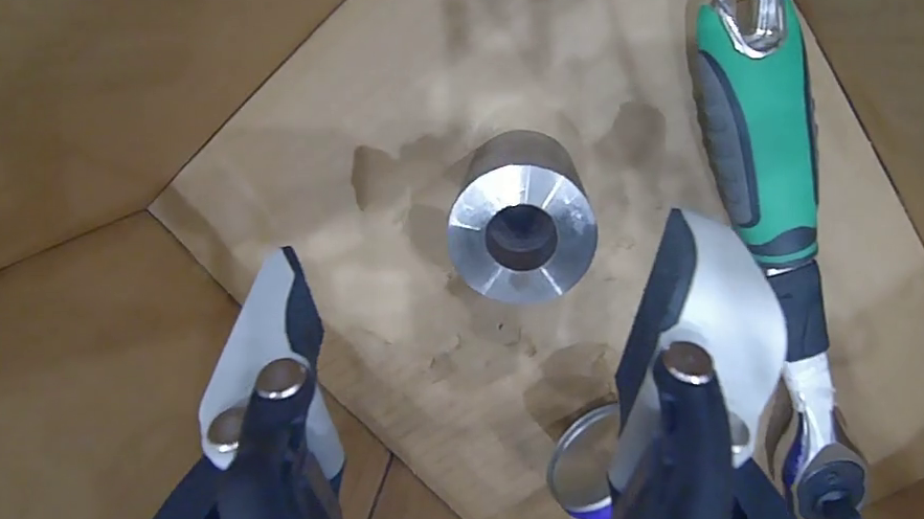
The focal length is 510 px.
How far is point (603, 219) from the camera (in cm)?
17.7
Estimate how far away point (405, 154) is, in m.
0.174
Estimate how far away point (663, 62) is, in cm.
15.8
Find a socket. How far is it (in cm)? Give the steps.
Location: (521, 229)
Edge pixels: (448, 220), (594, 212)
Span in the image = √((594 - 448)² + (220 - 212)²) = 146 px
Physical span ≈ 3.7 cm
Distance from the camera = focal length × physical span / span in the image = 510 × 3.7 / 146 = 12.9 cm
